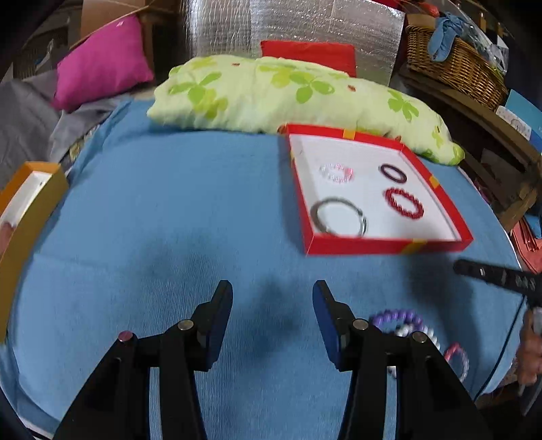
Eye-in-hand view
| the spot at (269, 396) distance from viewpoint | 12.3 cm. |
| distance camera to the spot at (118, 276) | 17.1 cm. |
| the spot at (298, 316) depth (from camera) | 16.4 cm. |
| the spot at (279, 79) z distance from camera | 31.4 cm. |
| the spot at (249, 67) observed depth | 32.9 cm. |
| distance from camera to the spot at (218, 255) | 19.7 cm. |
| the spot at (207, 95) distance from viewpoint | 31.0 cm. |
